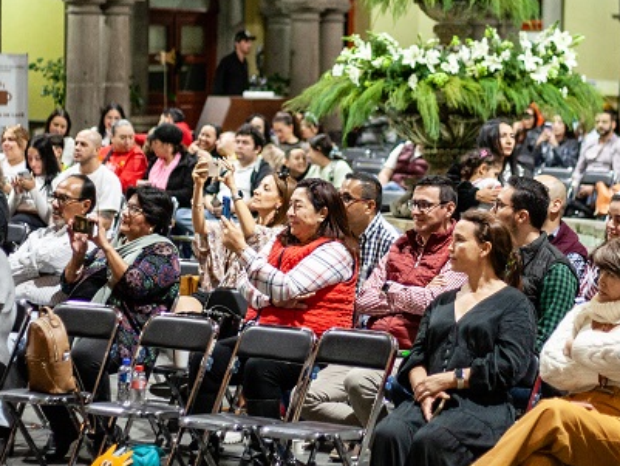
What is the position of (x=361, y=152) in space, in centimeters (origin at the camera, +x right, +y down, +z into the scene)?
(44, -69, 1636)

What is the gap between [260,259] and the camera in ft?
26.2

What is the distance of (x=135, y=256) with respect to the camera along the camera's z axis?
8559 mm

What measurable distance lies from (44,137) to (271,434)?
628 cm

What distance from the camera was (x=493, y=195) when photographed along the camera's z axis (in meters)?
8.65

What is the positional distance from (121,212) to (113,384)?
91 cm

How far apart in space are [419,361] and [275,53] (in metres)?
16.1

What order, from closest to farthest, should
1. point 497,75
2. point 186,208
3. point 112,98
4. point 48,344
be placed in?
point 48,344, point 497,75, point 186,208, point 112,98

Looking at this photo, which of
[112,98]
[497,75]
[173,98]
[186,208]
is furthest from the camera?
[173,98]

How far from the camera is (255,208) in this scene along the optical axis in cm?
896

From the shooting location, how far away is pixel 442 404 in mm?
6638

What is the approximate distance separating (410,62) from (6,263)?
317 cm

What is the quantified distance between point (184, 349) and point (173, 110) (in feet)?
21.1

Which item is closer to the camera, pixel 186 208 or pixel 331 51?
pixel 186 208

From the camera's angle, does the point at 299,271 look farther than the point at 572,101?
No

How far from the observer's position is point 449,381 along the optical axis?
21.6ft

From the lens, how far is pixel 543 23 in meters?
24.5

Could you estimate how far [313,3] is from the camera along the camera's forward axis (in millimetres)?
19829

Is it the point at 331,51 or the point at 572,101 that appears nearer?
the point at 572,101

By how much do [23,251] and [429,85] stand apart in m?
2.46

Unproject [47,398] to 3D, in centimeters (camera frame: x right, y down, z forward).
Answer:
(-104, 65, 769)

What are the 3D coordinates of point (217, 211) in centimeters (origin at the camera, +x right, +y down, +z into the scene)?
(-48, -11, 988)

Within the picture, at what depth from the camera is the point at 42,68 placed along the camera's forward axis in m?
20.9
